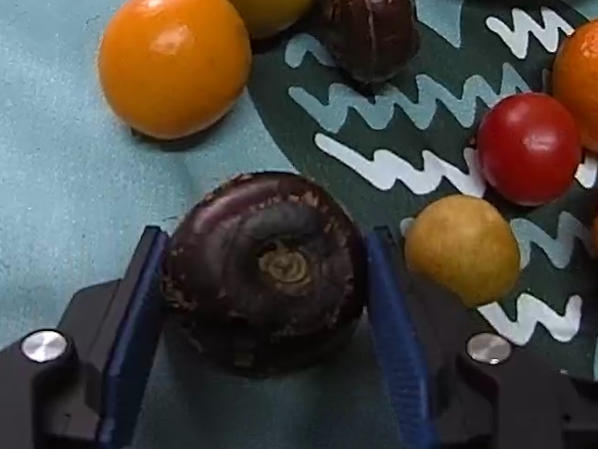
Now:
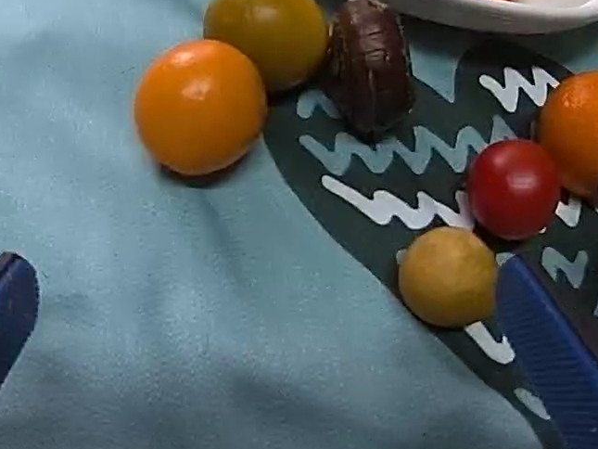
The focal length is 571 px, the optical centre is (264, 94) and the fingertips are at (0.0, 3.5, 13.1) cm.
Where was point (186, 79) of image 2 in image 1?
[157, 28]
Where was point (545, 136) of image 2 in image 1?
[561, 87]
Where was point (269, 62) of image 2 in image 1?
[252, 4]
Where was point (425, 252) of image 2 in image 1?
[435, 226]
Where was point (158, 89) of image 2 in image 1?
[125, 40]
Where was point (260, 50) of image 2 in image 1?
out of view
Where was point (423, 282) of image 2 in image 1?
[433, 260]
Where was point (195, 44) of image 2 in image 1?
out of view
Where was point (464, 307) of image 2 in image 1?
[480, 289]
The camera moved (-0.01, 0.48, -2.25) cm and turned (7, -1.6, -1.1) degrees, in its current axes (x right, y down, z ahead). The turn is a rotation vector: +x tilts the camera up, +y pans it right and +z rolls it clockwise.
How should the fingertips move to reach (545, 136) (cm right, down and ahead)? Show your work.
Same point in image 1: (561, 87)
Lens distortion: large, but it mostly cancels out here
With the camera's turn undone = (561, 87) rotated by (-7, 1.6, 1.1) degrees = (583, 163)
Shift in x = 583 - 545 = 38 px
Pixels from centre = 583 - 264 = 319 px
Depth = (focal length · move right - pixels from centre · move ahead) / shift = (571 · (-0.01) - 319 · (-2.25)) / 38 = (-5.71 - (-717.75)) / 38 = 712.04 / 38 = 18.7 cm
Right of the camera ≈ 10.1 cm
Down from the camera ≈ 1.5 cm
From the fingertips = (right, down, depth) - fingertips = (10.1, 1.5, 18.7) - (0.0, 3.5, 13.1) = (10.1, -2.0, 5.6) cm
Would the fingertips close on that exact spot? no
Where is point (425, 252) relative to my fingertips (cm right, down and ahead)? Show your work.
Same point in image 1: (435, 226)
Lens distortion: large, but it mostly cancels out here
With the camera's turn undone = (435, 226) rotated by (-7, 1.6, 1.1) degrees = (456, 307)
Shift in y = 307 - 252 = 55 px
Pixels from centre = 307 - 94 = 213 px
Depth = (focal length · move down - pixels from centre · move ahead) / shift = (571 · 0.48 - 213 · (-2.25)) / 55 = (274.08 - (-479.25)) / 55 = 753.33 / 55 = 13.7 cm
Right of the camera ≈ 4.1 cm
Down from the camera ≈ 4.0 cm
From the fingertips = (right, down, depth) - fingertips = (4.1, 4.0, 13.7) - (0.0, 3.5, 13.1) = (4.1, 0.5, 0.6) cm
Would the fingertips close on that exact spot? maybe
